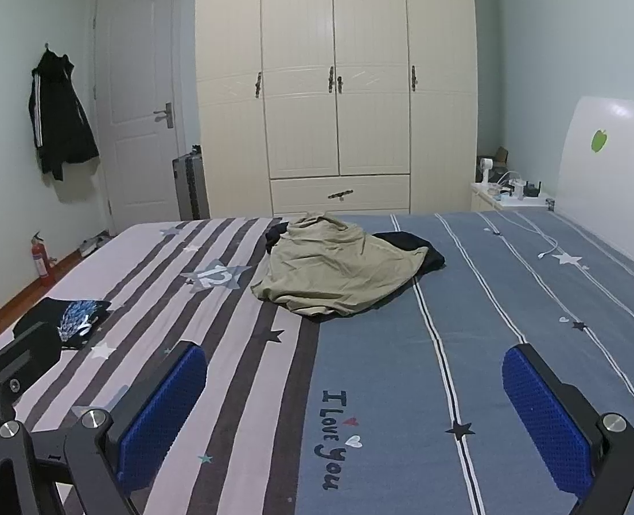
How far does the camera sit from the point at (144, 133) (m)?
2.572 m
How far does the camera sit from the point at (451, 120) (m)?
1.743 m
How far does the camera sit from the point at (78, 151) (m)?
2.366 m
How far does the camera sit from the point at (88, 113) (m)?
2.485 m
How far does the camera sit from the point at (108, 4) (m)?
2.168 m
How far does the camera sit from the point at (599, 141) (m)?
0.996 m
